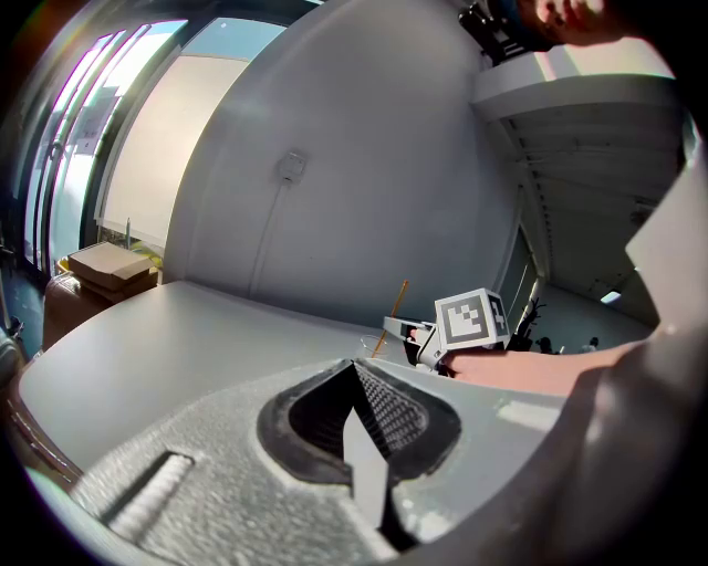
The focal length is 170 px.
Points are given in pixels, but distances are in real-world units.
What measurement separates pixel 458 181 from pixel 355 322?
1.012 meters

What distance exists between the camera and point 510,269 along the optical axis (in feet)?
6.082

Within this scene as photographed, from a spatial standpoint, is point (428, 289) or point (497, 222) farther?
point (497, 222)

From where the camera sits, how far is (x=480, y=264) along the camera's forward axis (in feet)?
3.770

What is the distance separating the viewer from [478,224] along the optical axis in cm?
100.2

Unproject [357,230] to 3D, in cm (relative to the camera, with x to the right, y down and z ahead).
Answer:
(1.4, -21.5, 68.6)

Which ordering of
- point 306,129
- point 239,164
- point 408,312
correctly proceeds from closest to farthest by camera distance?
1. point 239,164
2. point 306,129
3. point 408,312

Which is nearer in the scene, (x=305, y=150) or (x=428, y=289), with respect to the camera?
(x=305, y=150)

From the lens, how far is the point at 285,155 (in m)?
0.498

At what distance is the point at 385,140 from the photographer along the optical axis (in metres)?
0.606

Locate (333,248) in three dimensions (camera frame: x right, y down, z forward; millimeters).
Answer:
(-85, -136, 670)

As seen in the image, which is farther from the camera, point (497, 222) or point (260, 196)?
point (497, 222)

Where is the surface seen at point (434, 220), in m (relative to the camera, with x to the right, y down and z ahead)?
(0.431, -0.330, 0.825)

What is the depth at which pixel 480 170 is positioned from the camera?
0.877m

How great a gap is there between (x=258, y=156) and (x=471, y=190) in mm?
1201

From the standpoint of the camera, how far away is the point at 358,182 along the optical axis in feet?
2.060

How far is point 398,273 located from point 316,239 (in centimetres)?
43.7

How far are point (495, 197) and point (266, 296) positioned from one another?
67.06 inches

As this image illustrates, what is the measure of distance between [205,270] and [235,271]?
11.8 centimetres

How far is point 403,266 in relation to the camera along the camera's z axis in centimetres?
82.9

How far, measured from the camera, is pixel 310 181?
0.562 meters

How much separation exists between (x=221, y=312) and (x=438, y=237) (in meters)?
1.037

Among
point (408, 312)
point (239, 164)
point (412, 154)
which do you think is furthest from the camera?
point (408, 312)
